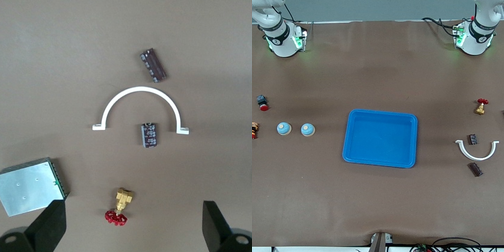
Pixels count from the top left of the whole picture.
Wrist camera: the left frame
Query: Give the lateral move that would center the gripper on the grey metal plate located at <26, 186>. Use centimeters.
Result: 24.6 centimeters left
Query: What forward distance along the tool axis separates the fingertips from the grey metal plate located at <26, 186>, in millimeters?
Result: Roughly 314 millimeters
